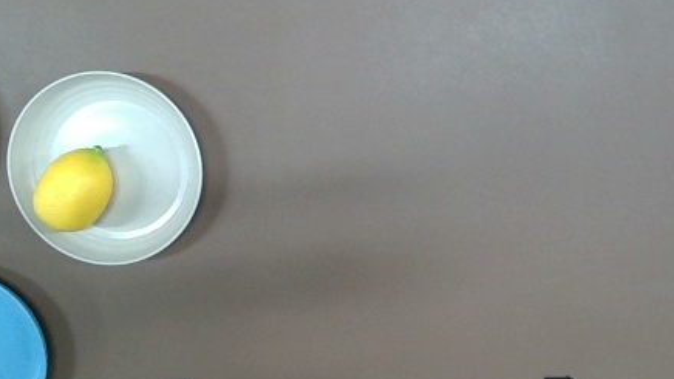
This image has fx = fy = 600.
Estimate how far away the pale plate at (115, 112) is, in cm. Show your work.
Physical span ≈ 19.9 cm
Edges: (8, 167), (201, 167)
Span in pixels = 201 - 8 = 193 px
Depth = focal length × physical span / span in pixels = 600 × 19.9 / 193 = 61.9 cm
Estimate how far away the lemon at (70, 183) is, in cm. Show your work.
Physical span ≈ 7.2 cm
Edges: (61, 156), (85, 228)
Span in pixels = √((85 - 61)² + (228 - 156)²) = 76 px
Depth = focal length × physical span / span in pixels = 600 × 7.2 / 76 = 56.8 cm
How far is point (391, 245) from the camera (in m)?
0.635
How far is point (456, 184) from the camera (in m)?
0.626
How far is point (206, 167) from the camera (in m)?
0.626
